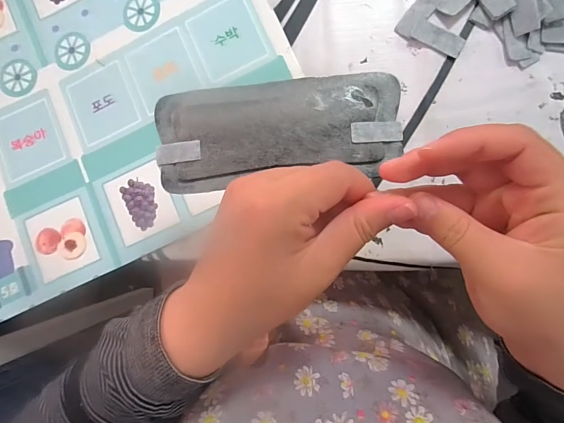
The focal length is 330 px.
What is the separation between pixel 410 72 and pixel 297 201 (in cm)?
21.9

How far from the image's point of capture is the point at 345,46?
30.6 cm

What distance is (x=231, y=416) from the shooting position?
0.233 m

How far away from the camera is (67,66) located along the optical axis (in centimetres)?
34.9

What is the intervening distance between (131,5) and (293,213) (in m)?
0.323

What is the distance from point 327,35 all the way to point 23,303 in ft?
1.284

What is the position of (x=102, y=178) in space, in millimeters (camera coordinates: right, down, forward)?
(-176, -33, 336)

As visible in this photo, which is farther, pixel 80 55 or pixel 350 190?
pixel 80 55

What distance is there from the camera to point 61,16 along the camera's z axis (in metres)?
0.352

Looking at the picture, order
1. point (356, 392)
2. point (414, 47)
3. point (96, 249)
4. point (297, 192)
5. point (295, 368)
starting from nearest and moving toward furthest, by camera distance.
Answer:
point (297, 192), point (356, 392), point (295, 368), point (414, 47), point (96, 249)

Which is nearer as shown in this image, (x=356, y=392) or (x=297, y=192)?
(x=297, y=192)

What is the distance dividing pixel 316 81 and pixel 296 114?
3.8 centimetres

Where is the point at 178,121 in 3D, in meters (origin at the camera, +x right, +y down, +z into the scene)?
(-0.098, -0.086, 0.319)

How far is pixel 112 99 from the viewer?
1.107ft

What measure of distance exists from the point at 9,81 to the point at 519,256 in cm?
46.9

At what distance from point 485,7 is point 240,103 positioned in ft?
0.770

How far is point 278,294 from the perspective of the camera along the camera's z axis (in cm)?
16.2

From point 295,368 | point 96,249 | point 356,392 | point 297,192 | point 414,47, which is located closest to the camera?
point 297,192

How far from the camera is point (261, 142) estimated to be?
0.995 ft

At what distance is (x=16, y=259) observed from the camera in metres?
0.340

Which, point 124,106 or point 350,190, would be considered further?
point 124,106

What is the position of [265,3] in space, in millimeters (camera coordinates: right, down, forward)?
(-15, -202, 313)

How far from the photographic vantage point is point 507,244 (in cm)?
15.0
